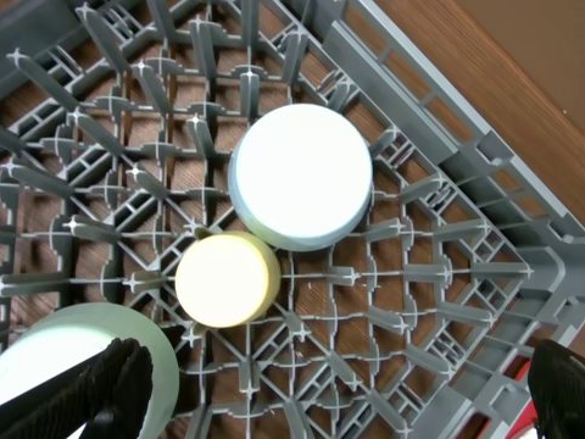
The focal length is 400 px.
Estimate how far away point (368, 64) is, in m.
0.349
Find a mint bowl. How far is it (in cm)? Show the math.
Pixel: (301, 174)
Endpoints: (251, 126), (352, 228)
Span in the image = √((352 - 251)² + (228 - 126)²) = 144 px
Physical span ≈ 10.4 cm
Depth = focal length × physical span / span in the image = 400 × 10.4 / 144 = 28.9 cm
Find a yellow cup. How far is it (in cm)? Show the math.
Pixel: (229, 281)
Endpoints: (217, 235), (237, 324)
Span in the image = √((237 - 217)² + (324 - 235)²) = 91 px
Physical span ≈ 5.7 cm
Depth = focal length × physical span / span in the image = 400 × 5.7 / 91 = 25.1 cm
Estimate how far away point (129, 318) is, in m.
0.287
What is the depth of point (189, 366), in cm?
33.5
